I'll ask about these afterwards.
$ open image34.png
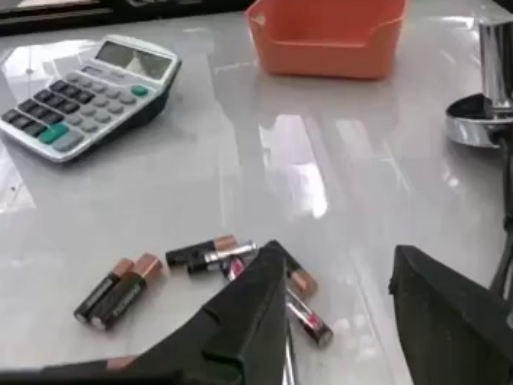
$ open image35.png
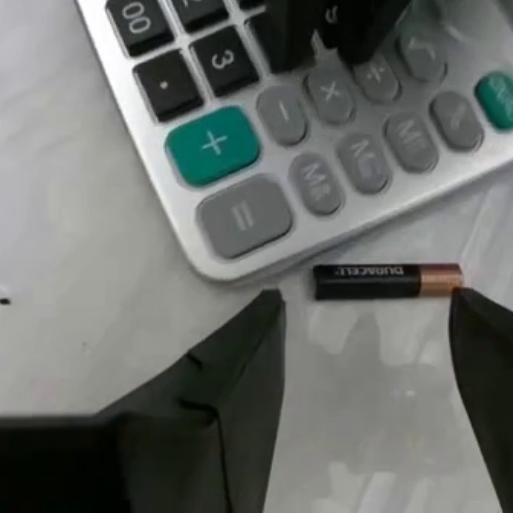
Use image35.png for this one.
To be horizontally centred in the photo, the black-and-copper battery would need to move left.
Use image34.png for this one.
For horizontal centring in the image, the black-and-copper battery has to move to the right.
